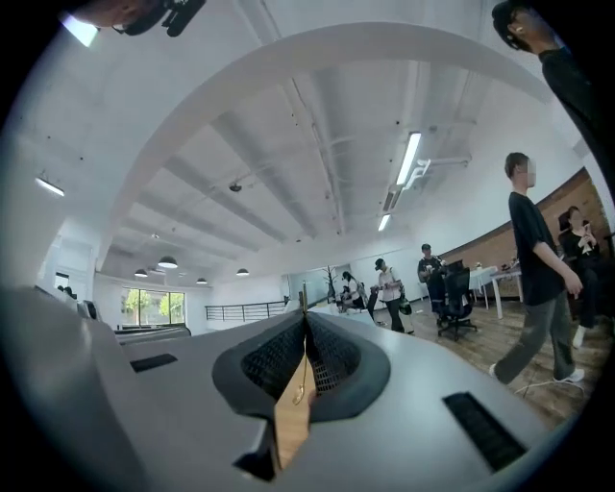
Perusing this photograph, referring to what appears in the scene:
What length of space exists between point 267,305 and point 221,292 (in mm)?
2712

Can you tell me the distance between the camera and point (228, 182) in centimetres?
280.0

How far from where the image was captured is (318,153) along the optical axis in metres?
2.226

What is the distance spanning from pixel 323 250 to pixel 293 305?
2583mm

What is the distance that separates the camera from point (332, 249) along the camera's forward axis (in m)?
6.121

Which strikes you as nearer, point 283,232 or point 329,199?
point 329,199

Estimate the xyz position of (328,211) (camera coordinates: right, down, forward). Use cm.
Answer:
(63.4, -99.1, 449.6)

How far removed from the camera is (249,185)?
8.580 feet

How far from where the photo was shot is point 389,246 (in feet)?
17.681

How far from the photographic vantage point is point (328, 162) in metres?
2.512

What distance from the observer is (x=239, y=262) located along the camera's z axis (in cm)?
671.3

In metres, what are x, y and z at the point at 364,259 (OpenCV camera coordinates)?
(2.285, 0.679, 5.610)

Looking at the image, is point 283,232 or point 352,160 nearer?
point 352,160

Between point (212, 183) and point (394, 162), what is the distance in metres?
3.983

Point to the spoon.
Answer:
[298, 393]

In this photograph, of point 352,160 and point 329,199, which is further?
point 329,199

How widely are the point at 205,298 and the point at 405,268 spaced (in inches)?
375.05

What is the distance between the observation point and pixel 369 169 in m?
2.852
